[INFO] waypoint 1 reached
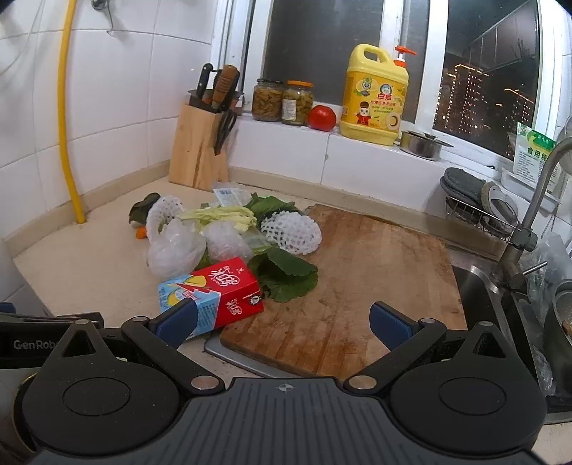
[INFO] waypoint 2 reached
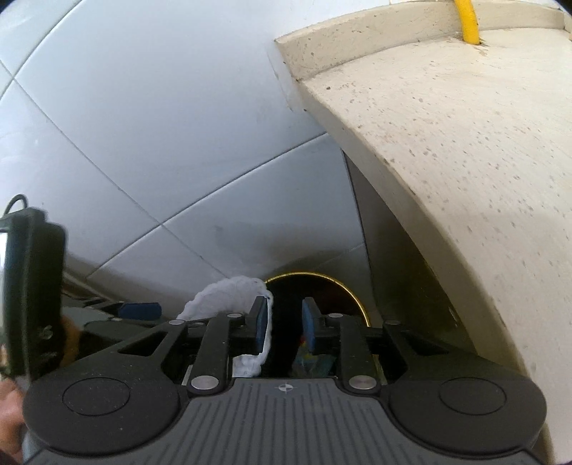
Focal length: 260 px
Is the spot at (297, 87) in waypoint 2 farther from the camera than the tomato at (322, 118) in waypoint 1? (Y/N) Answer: N
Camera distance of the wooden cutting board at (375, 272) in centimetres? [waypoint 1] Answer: Approx. 38.7 cm
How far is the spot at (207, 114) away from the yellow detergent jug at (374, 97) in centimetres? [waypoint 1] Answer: Approx. 37.6 cm
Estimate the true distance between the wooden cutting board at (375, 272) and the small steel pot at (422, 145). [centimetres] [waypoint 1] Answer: Approx. 34.8 cm
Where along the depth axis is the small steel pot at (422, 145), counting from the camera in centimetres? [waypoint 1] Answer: Approx. 52.6 cm
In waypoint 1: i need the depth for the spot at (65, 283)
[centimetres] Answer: Approx. 29.8 cm
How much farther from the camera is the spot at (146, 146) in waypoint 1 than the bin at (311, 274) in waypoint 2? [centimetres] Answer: 21.7 cm
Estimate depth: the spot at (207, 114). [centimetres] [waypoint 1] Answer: Approx. 54.3 cm
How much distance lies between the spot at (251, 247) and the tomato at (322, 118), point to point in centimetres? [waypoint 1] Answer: Approx. 39.8 cm
